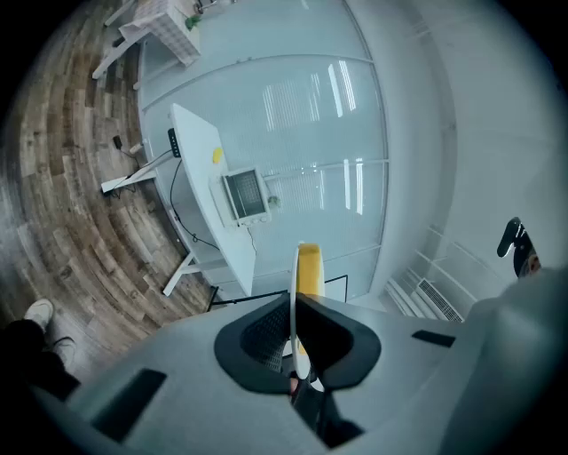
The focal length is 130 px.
In this picture, how far from the camera is the point @ (x=309, y=268)? Tell me briefly.
0.4 ft, roughly.
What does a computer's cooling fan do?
It moves air over the hot parts to keep them from overheating.
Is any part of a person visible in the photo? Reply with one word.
Yes
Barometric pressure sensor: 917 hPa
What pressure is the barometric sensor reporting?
The barometric sensor is reporting 917 hPa.
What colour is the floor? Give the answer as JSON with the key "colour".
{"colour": "brown"}
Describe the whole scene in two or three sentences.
A wide fisheye view, turned on its side, shows a room with a wood-look floor and pale glossy wall panels. A white table holds a boxy white appliance with a dark front and a small yellow item, and another table with a checked cloth stands nearby. A gripper with black fingers is in the foreground, with a thin white object and something yellow at its fingers, and someone's feet are at the edge of the view.
